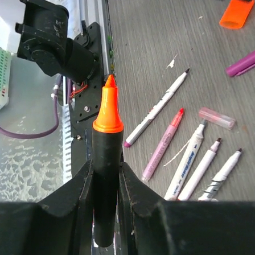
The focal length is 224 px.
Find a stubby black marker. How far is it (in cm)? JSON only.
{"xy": [106, 149], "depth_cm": 11.0}
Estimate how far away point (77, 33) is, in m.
0.48
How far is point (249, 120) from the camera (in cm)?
23.4
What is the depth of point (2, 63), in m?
0.66
